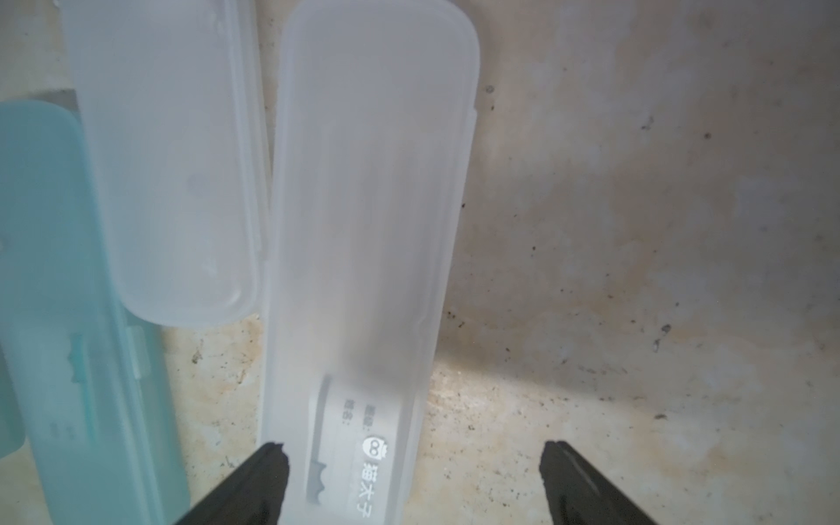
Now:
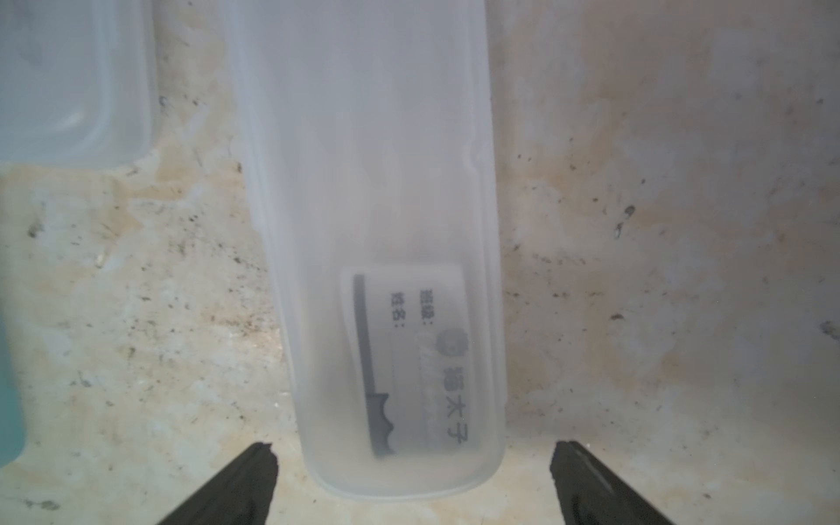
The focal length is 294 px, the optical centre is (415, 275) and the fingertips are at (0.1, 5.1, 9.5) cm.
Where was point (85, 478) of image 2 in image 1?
out of view
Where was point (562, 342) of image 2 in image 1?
[611, 438]
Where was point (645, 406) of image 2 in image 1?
[695, 492]
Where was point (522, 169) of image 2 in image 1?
[565, 299]
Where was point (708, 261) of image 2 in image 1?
[747, 368]
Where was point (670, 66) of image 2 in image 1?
[695, 209]
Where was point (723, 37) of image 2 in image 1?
[745, 184]
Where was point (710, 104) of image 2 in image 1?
[738, 237]
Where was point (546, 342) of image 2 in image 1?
[596, 437]
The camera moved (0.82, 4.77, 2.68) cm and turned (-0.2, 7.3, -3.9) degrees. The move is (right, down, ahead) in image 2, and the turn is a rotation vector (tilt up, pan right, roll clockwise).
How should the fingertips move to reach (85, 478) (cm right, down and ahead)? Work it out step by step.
Same point in image 1: out of view, so can't triangulate
Depth by eye ≈ 12.8 cm
Right of the camera ≈ -14.4 cm
Down from the camera ≈ 8.2 cm
Offset = (right, down, depth) - fingertips = (-14.4, 8.2, 12.8) - (0.1, 5.1, 9.5) = (-14.5, 3.1, 3.3) cm
Between the fingers? no
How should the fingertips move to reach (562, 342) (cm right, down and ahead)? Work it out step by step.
Same point in image 1: (611, 438)
Lens distortion: small, but non-square pixels can throw off triangulation
Depth by eye ≈ 11.3 cm
Right of the camera ≈ 5.7 cm
Down from the camera ≈ 2.4 cm
Offset = (right, down, depth) - fingertips = (5.7, 2.4, 11.3) - (0.1, 5.1, 9.5) = (5.6, -2.7, 1.8) cm
Between the fingers? no
